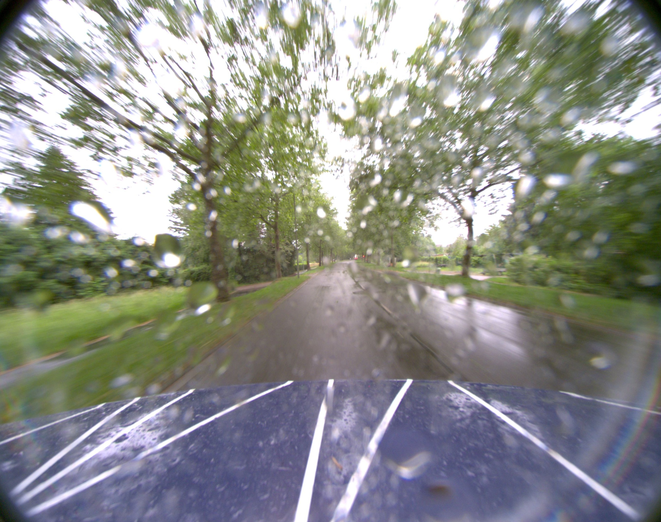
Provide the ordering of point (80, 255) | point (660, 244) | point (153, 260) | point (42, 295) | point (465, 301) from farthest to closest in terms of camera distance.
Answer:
point (153, 260) → point (80, 255) → point (42, 295) → point (660, 244) → point (465, 301)

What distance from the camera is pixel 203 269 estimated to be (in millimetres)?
31275

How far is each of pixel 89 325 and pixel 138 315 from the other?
2389 millimetres

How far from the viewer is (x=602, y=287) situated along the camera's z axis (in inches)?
564

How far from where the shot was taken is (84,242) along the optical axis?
2034 centimetres

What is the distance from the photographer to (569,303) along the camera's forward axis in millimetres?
6984

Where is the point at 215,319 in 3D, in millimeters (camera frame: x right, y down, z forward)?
(-3385, 1624, 6766)

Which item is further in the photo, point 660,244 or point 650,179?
point 660,244

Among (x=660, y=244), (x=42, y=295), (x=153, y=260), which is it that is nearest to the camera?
(x=660, y=244)

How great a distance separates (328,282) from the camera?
59.1ft

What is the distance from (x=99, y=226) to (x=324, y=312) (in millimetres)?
26633

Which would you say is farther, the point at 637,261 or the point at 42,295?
the point at 42,295

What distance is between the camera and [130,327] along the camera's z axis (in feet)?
36.8

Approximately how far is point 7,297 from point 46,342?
10.6 m

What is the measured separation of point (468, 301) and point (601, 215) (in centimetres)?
896

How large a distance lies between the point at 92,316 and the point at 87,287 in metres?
9.82

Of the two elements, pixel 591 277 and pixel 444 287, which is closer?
pixel 444 287

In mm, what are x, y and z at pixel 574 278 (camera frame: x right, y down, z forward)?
(16266, 983, 15586)

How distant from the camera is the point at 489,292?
378 inches

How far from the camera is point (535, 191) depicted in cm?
1671

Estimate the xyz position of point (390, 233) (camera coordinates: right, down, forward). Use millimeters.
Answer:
(9127, -4694, 36293)

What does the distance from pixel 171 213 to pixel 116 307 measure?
34161 millimetres

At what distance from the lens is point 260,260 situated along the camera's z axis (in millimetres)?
31613
